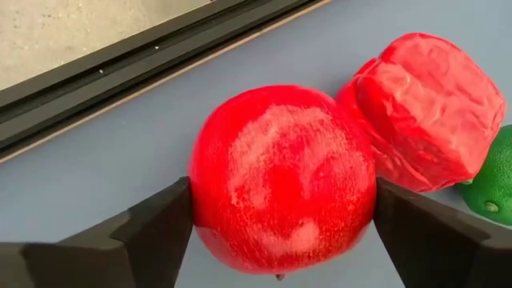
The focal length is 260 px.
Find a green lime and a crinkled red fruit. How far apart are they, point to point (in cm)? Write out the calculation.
Green lime: pixel (492, 188), depth ≈ 16.1 cm
Crinkled red fruit: pixel (432, 108), depth ≈ 12.0 cm
Offset across the image ≈ 7.9 cm
Depth offset = 16.1 - 12.0 = 4.1 cm
Distance = sqrt(offset across the image^2 + depth offset^2) = sqrt(7.9^2 + 4.1^2) = 8.9 cm
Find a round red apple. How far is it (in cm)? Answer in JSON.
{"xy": [282, 178], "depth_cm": 8.6}
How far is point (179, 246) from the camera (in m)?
0.09
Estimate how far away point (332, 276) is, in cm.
16.1
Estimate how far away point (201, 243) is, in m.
0.14
